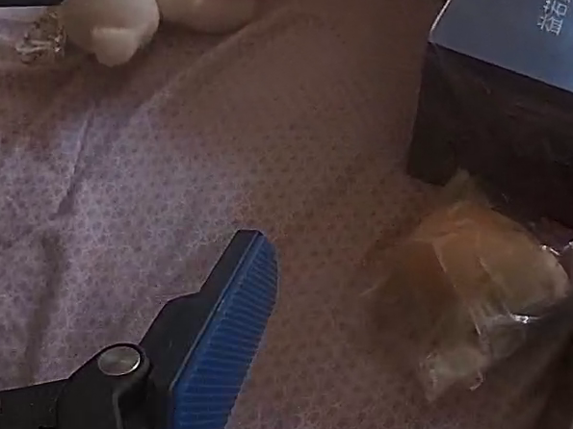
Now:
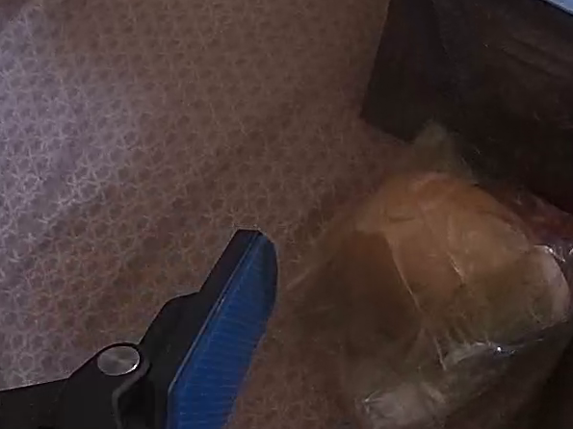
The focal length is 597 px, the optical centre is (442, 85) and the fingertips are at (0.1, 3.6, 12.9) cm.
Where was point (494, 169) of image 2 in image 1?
[506, 198]
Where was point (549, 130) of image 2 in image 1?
[543, 165]
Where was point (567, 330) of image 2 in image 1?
[570, 309]
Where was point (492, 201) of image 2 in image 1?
[505, 219]
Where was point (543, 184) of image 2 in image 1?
[545, 207]
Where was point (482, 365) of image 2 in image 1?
[509, 331]
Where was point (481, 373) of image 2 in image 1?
[509, 336]
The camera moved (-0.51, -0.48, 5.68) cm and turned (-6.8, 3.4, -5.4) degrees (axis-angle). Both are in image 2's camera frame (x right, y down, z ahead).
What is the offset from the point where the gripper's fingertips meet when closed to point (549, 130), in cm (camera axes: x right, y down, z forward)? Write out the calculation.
In image 1: (543, 165)
Lens distortion: small
With the camera's turn undone = (543, 165) rotated by (6.8, -3.4, 5.4) degrees = (502, 101)
Parallax in x = 502 - 549 = -47 px
Pixels from centre = 502 - 442 = 60 px
Depth = (focal length × move right - pixels from centre × move ahead) / parallax = (597 × (-0.51) - 60 × 5.68) / (-47) = (-304.47 - 340.8) / (-47) = -645.27 / (-47) = 13.7 cm
Right of the camera = (x - centre x) × depth / focal length = (549 - 442) × 13.7 / 597 = 2.5 cm
Down from the camera = (y - centre y) × depth / focal length = (130 - 85) × 13.7 / 597 = 1.0 cm
Offset = (right, down, depth) - fingertips = (2.5, 1.0, 13.7) - (0.1, 3.6, 12.9) = (2.4, -2.6, 0.8) cm
If I closed now, would that point be between the fingertips? no
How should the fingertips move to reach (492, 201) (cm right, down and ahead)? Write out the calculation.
In image 1: (505, 219)
Lens distortion: small
With the camera's turn undone = (505, 219) rotated by (6.8, -3.4, 5.4) degrees = (459, 149)
Parallax in y = 149 - 201 = -52 px
Pixels from centre = 149 - 85 = 64 px
Depth = (focal length × move down - pixels from centre × move ahead) / parallax = (597 × (-0.48) - 64 × 5.68) / (-52) = (-286.56 - 363.52) / (-52) = -650.08 / (-52) = 12.5 cm
Right of the camera = (x - centre x) × depth / focal length = (492 - 442) × 12.5 / 597 = 1.0 cm
Down from the camera = (y - centre y) × depth / focal length = (201 - 85) × 12.5 / 597 = 2.4 cm
Offset = (right, down, depth) - fingertips = (1.0, 2.4, 12.5) - (0.1, 3.6, 12.9) = (0.9, -1.2, -0.4) cm
If I closed now, would that point be between the fingertips? maybe
